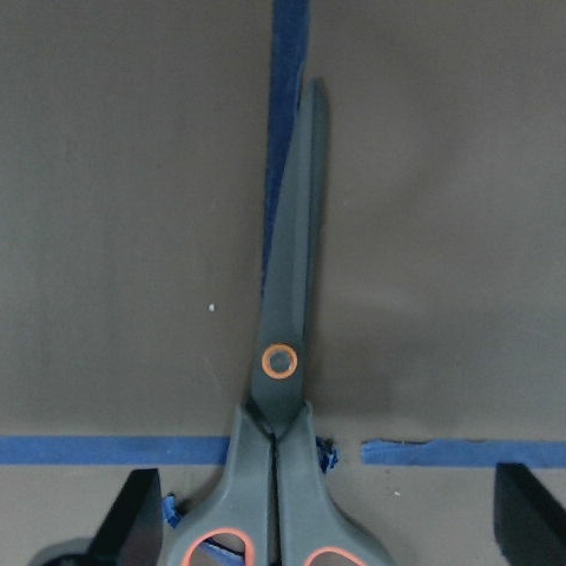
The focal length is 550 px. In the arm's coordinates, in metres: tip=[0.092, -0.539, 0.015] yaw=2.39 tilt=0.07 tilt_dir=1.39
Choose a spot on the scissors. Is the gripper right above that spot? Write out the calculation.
Scissors: at (271, 501)
Spot straight below the gripper: (318, 455)
Error right in the image ≈ -0.015 m
Error up in the image ≈ -0.016 m
Image right, in the arm's axes = (cos(yaw), sin(yaw)) = (cos(2.39), sin(2.39)) = (-0.731, 0.683)
Image up, in the arm's axes = (-sin(yaw), cos(yaw)) = (-0.683, -0.731)
Move = error right × image right + error up × image up = -0.015 × (-0.731, 0.683) + (-0.016) × (-0.683, -0.731) = (0.022, 0.001) m
Target = tip + move = (0.092, -0.539) + (0.022, 0.001) = (0.114, -0.538) m
Distance to move = √(0.022² + 0.001²) = 0.022 m
Lined up (within 0.02 m)? 0.022 ≥ 0.02, so no
